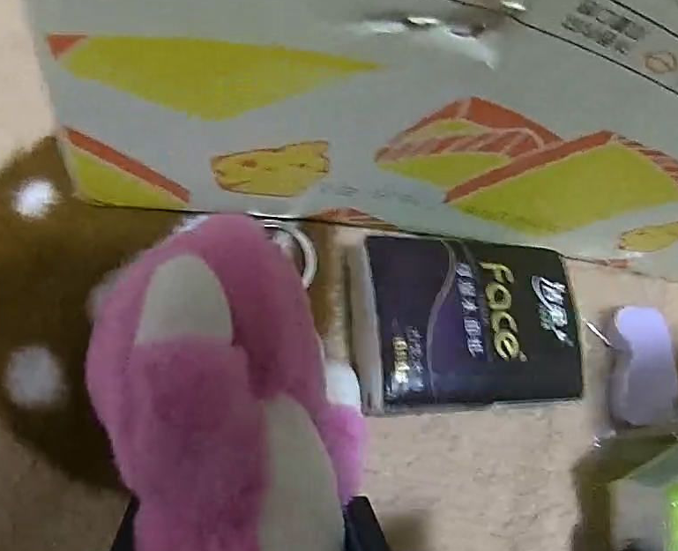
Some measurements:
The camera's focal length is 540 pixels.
Work out how far the point at (467, 247) is from the camera's viewpoint.
A. 0.14 m B. 0.51 m C. 0.08 m D. 0.27 m
Answer: A
How far from the camera would you say the point at (275, 363) is?
A. 0.09 m B. 0.23 m C. 0.15 m D. 0.36 m
Answer: A
Tell me the distance from the viewpoint to the point at (81, 23).
A. 0.08 m B. 0.14 m
Answer: A
How far does the point at (167, 379) sit from the point at (347, 115)?
A. 0.25 m B. 0.13 m C. 0.07 m
Answer: C
